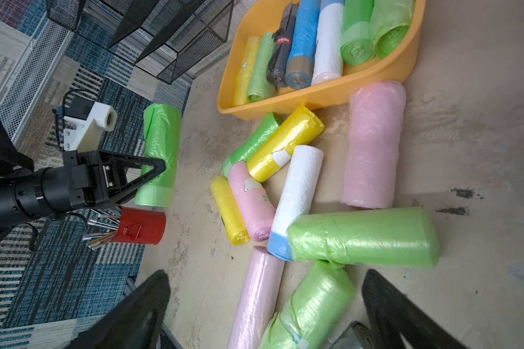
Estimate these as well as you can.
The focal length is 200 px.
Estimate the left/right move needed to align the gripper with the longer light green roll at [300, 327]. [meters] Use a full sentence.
Centering the tool tip on the longer light green roll at [300, 327] calls for a sideways translation of 0.037 m right.

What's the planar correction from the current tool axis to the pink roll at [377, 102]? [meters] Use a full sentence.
In gripper coordinates, pointing the fingers straight at the pink roll at [377, 102] calls for a shift of 0.123 m right and 0.053 m up.

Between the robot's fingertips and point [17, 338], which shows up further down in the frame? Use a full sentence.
Point [17, 338] is further down in the frame.

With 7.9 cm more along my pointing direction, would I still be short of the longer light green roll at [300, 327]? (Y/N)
N

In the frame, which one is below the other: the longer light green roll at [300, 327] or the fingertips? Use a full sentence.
The longer light green roll at [300, 327] appears below the fingertips in the frame.

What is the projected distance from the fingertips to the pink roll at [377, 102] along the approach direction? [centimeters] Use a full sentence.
Moving straight along its axis, the tool tip reaches the level of the pink roll at [377, 102] after 16.7 cm.

